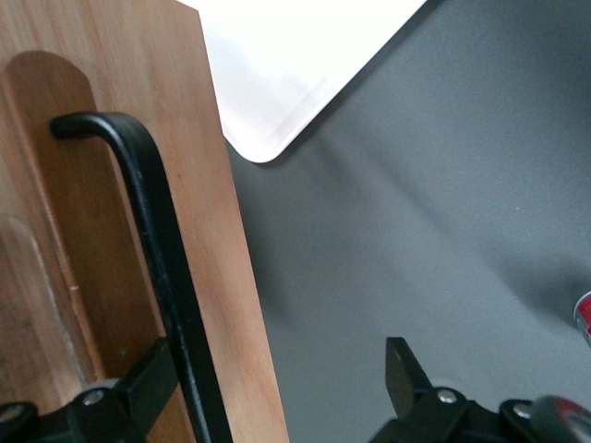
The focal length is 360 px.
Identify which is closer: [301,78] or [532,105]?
[532,105]

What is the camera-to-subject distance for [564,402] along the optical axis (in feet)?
0.302

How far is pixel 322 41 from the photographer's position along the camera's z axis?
325 millimetres

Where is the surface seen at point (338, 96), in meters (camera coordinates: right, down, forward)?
(0.036, -0.119, 0.336)

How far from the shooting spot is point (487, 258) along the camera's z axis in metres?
0.326

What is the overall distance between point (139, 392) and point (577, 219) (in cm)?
33.8

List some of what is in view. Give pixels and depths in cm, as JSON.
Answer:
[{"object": "tray", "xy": [277, 64], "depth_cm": 34.6}, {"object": "handle", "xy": [158, 240], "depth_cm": 11.3}]

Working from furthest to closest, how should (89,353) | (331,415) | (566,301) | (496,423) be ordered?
1. (331,415)
2. (566,301)
3. (89,353)
4. (496,423)

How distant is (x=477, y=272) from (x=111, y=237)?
0.314m

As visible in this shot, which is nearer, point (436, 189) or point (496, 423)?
point (496, 423)

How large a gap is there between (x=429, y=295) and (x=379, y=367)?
11.0cm

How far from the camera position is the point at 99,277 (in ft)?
0.411

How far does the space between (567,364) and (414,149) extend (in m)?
0.244

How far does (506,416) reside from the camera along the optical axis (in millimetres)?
90

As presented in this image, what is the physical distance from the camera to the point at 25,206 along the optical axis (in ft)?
0.352

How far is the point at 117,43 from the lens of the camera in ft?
0.477

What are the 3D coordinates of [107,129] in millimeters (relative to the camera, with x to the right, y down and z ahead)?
(-58, -28, 106)

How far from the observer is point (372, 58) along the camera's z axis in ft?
1.036
